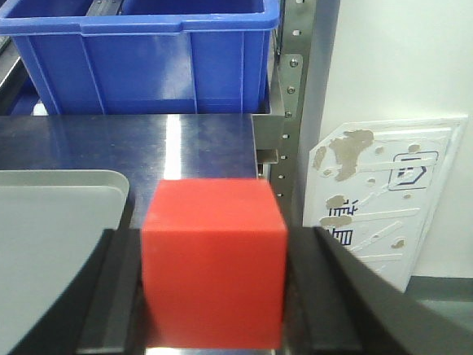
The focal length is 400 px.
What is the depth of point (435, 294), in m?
1.15
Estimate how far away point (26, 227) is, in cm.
39.3
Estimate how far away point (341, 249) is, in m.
0.10
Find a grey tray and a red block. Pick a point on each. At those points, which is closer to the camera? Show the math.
Grey tray: at (28, 226), depth ≈ 39.3 cm
Red block: at (215, 232), depth ≈ 9.1 cm
Depths: 9.1 < 39.3
Closer to the camera: red block
